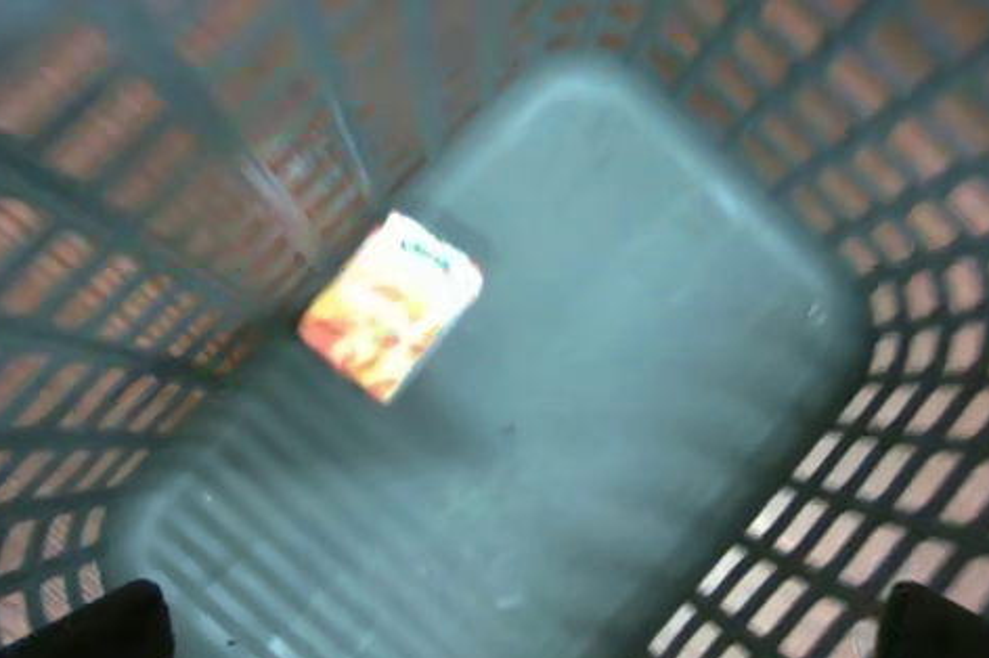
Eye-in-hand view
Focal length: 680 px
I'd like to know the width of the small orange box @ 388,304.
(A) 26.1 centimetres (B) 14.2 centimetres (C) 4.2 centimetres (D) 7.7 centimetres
(D)
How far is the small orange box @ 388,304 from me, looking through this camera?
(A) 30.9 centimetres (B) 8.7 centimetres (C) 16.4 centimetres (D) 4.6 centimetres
(A)
